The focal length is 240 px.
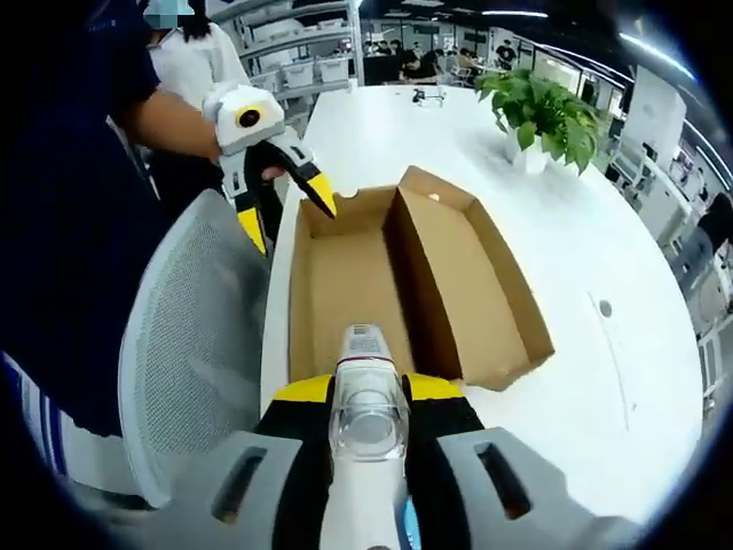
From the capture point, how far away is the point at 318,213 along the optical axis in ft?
1.224

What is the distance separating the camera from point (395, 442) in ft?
0.225

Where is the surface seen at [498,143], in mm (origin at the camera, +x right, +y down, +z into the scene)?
(445, -432, 647)

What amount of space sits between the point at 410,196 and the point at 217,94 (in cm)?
29.8

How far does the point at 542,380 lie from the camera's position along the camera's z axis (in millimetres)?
243

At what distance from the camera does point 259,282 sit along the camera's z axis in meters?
0.400

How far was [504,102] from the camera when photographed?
41.8 cm

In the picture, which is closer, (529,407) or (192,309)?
(529,407)

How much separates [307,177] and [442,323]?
206 millimetres

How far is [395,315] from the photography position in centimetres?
32.3

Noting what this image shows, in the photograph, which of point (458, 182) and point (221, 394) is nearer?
point (221, 394)

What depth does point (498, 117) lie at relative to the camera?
57.0cm

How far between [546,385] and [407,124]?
861 mm

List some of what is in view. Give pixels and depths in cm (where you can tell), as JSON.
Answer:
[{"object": "cardboard shoe box", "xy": [355, 288], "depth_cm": 35.4}, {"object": "clear tube", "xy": [368, 418]}, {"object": "white table", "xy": [573, 264], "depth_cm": 34.8}]

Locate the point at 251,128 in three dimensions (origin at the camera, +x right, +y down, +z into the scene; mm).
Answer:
(-123, -150, 201)

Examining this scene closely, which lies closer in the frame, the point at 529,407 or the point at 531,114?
the point at 529,407

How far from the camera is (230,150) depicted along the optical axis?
21.0cm

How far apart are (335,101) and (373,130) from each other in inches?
22.15
